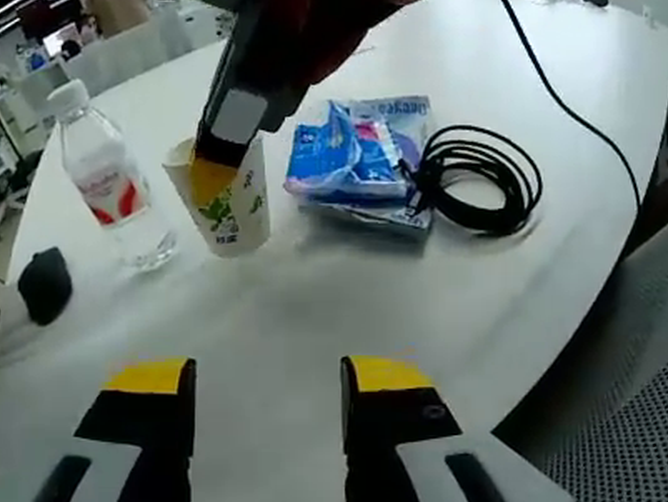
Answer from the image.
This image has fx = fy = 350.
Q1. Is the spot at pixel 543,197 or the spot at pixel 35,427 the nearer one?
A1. the spot at pixel 35,427

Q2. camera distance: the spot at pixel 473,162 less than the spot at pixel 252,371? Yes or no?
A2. no

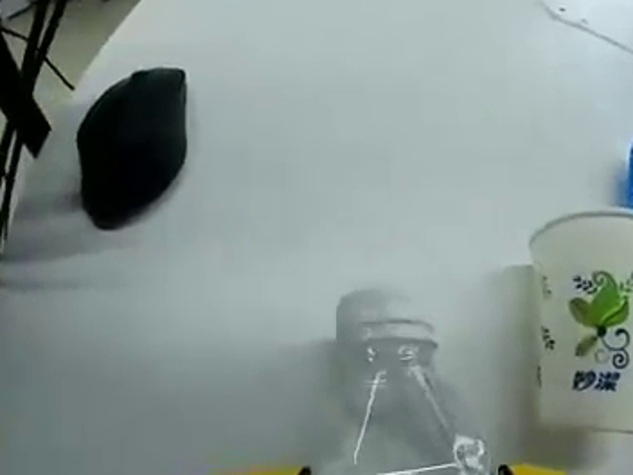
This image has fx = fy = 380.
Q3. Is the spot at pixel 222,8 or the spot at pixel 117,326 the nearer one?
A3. the spot at pixel 117,326

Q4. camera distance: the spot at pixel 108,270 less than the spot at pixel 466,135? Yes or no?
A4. yes

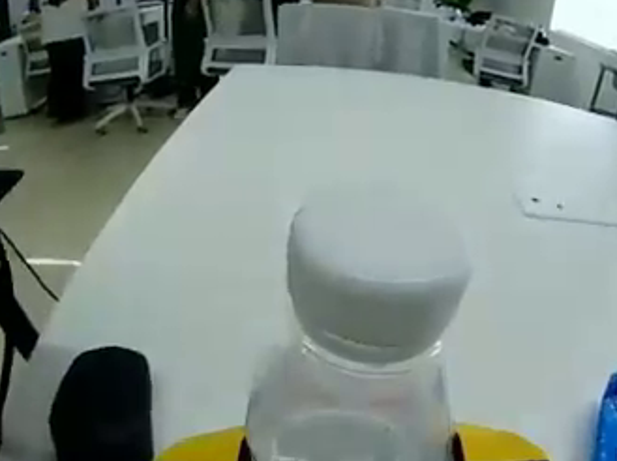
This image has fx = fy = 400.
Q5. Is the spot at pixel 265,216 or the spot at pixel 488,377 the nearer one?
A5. the spot at pixel 488,377

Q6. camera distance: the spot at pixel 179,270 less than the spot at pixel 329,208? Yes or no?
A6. no

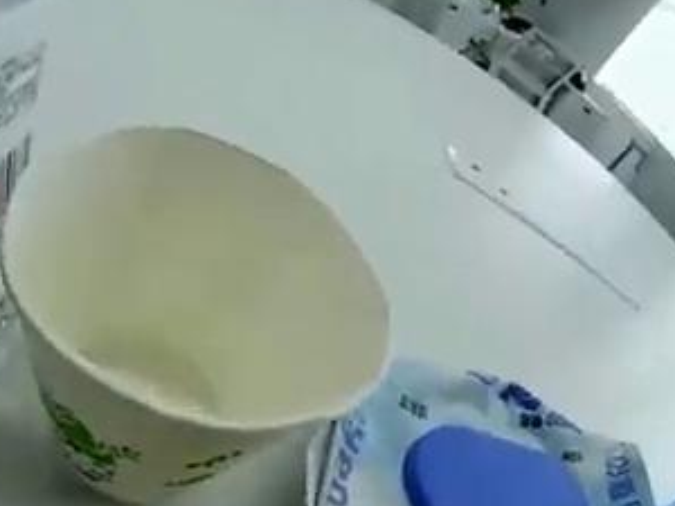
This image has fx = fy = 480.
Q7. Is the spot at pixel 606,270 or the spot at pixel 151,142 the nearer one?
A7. the spot at pixel 151,142

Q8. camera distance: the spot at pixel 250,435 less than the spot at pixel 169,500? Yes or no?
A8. yes

